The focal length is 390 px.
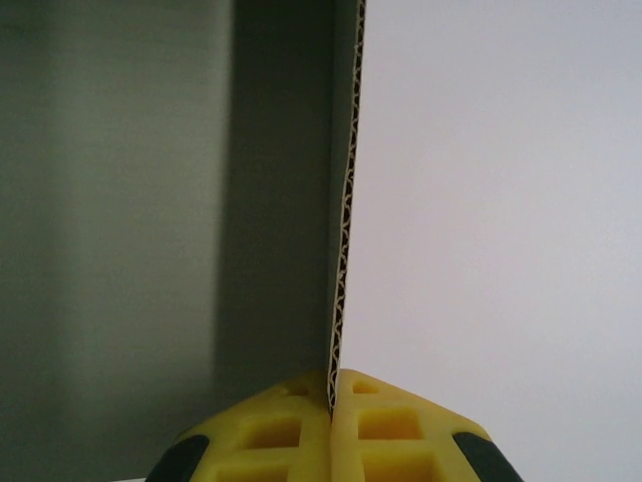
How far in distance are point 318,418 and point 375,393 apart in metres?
0.014

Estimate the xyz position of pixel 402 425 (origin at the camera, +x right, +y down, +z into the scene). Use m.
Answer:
(0.014, 0.034, 0.071)

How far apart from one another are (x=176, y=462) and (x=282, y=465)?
1.6cm

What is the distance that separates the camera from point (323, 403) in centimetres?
7.4

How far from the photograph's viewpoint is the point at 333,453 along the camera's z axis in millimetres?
59

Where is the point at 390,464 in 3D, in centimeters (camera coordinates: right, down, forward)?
(1.0, 3.4, 5.9)

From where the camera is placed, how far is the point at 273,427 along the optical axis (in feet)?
0.231

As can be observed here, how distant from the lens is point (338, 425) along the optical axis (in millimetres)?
66

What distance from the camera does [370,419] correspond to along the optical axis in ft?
0.233

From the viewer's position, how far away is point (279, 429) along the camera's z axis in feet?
0.232

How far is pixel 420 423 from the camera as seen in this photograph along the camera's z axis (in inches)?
2.64

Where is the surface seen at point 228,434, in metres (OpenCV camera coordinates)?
(-0.016, 0.032, 0.064)

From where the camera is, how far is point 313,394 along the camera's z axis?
78 millimetres

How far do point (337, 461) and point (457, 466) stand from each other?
0.017 meters

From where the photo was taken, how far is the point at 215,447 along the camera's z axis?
61 millimetres
